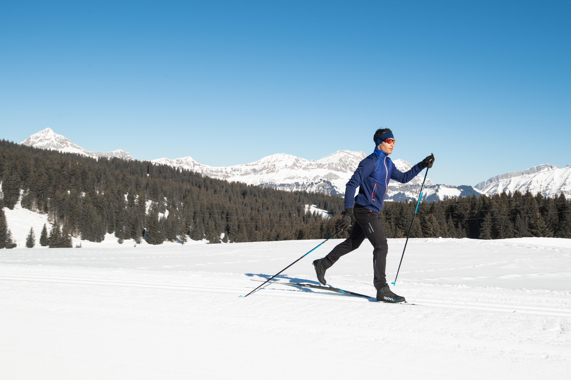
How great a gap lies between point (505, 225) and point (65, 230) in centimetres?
8546

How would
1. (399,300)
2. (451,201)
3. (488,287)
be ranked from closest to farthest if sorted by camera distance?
(399,300), (488,287), (451,201)

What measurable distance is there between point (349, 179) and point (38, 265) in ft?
29.9

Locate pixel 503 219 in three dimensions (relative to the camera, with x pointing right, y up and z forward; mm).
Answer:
(41080, -5550, 64415)

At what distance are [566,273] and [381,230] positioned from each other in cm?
624

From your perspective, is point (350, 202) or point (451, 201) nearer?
point (350, 202)

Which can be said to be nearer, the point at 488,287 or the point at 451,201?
the point at 488,287

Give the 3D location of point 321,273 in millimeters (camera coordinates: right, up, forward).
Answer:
(608, -1400, 5745)

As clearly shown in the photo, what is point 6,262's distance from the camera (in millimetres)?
9868

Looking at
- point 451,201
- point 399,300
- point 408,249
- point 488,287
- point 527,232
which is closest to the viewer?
point 399,300

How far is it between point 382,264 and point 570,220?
236 feet

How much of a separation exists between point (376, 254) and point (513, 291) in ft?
7.90

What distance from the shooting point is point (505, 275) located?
7.89 meters

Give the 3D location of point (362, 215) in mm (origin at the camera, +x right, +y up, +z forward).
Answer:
(1128, -374, 4978)

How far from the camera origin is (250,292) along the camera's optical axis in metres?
4.86

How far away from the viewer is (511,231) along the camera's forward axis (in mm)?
64349

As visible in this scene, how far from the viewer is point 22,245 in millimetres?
71986

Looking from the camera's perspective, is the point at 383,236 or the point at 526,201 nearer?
the point at 383,236

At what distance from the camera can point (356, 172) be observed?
482cm

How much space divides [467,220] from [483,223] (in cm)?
436

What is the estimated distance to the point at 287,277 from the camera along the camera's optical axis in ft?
23.6

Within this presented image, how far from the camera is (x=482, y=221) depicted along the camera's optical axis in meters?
68.4

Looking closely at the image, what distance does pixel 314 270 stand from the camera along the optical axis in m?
8.87
